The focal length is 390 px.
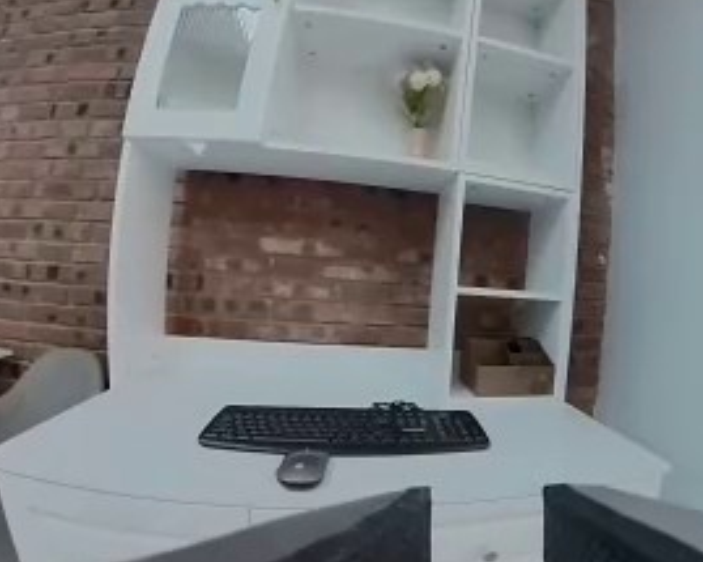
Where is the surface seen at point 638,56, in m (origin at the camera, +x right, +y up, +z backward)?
(0.876, 0.772, -0.962)

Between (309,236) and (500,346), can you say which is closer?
(500,346)

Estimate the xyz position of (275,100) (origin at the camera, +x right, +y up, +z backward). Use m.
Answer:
(-0.175, 0.380, -0.843)

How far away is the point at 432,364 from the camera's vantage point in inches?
35.95

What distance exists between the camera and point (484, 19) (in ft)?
3.395

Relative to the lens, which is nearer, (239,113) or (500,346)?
(239,113)

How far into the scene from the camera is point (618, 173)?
3.517 feet

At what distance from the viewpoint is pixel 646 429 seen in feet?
2.729

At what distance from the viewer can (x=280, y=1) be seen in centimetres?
79.2

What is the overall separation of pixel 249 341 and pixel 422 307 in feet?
1.557

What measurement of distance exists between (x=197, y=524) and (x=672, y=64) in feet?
4.808

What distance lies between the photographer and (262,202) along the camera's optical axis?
112.8cm

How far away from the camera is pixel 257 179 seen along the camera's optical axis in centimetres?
112.7

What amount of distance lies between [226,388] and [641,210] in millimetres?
1205

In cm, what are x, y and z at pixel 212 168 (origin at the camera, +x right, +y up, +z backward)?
(-36.5, 28.5, -104.9)

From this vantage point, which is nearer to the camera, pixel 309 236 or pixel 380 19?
pixel 380 19

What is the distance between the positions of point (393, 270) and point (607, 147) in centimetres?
84.0

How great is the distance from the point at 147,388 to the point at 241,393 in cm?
20.2

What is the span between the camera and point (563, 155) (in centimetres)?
84.0

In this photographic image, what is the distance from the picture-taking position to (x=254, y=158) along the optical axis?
91.2 cm

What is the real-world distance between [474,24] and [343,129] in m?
0.418
